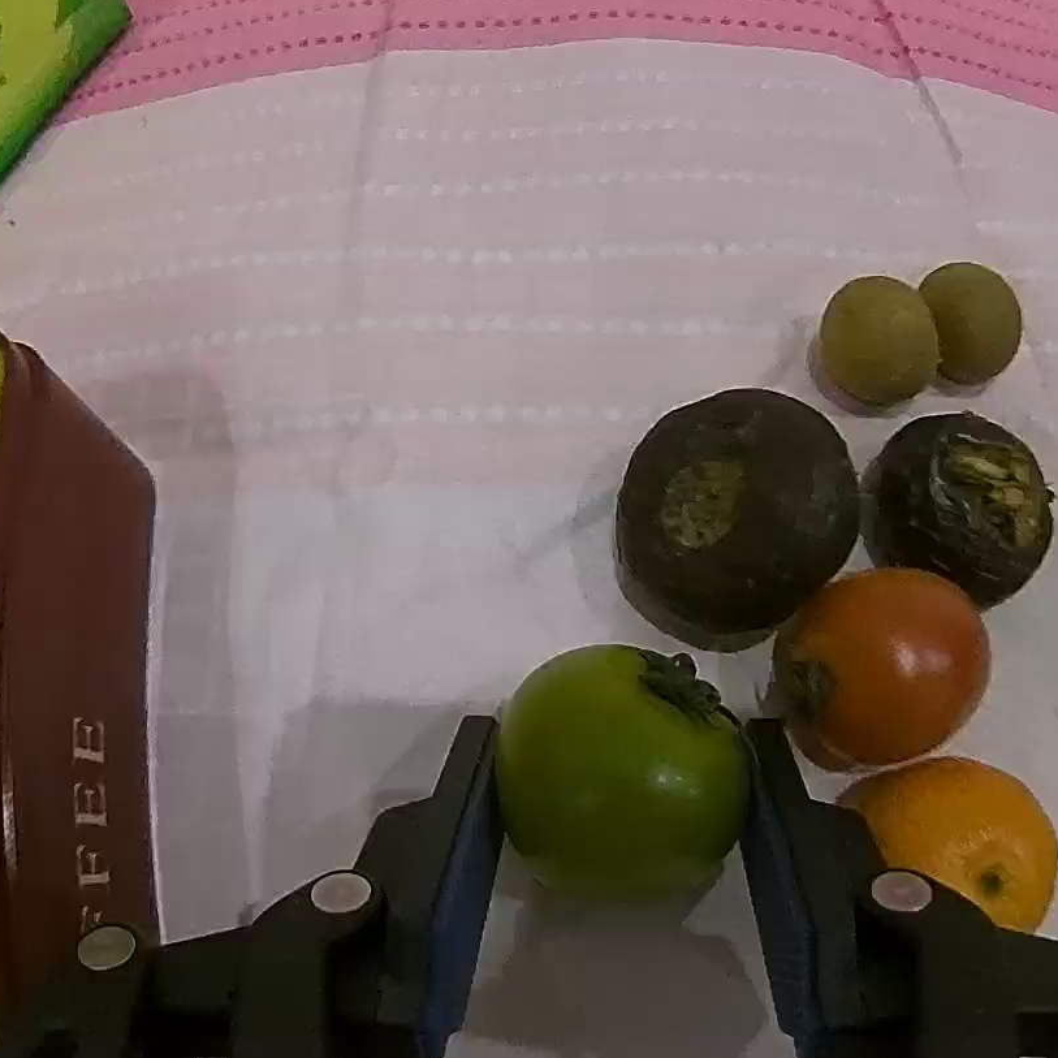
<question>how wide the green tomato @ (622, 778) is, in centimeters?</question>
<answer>~3.4cm</answer>
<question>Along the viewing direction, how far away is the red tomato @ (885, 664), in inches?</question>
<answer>~4.4in</answer>
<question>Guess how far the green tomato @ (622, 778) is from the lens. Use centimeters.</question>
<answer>~9.7cm</answer>
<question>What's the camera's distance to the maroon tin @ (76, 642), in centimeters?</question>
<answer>~10.8cm</answer>
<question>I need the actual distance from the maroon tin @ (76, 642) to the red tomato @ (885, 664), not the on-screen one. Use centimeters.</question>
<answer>~12.8cm</answer>
